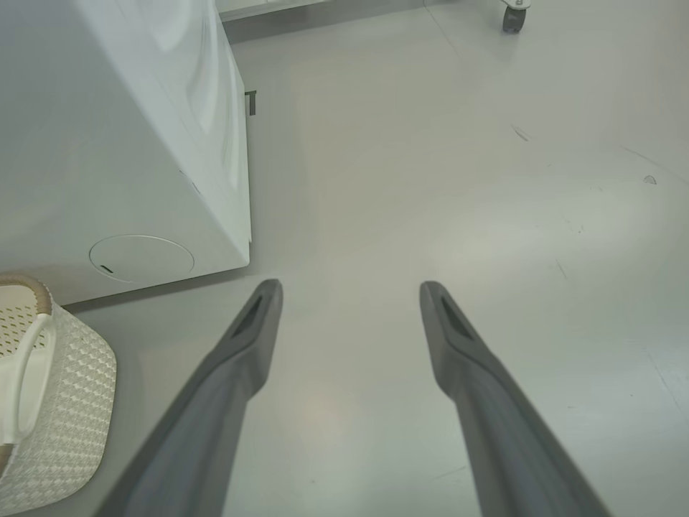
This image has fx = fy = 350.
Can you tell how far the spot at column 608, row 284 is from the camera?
Roughly 453 mm
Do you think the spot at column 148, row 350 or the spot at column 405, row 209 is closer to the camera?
The spot at column 148, row 350
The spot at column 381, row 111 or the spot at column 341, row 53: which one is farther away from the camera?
The spot at column 341, row 53
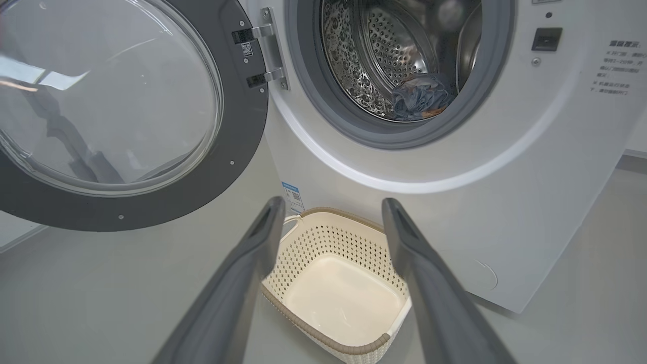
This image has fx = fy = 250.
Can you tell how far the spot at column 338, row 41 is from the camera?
Roughly 653 mm
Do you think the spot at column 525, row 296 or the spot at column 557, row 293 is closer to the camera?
The spot at column 525, row 296
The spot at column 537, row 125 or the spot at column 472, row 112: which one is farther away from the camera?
The spot at column 472, row 112
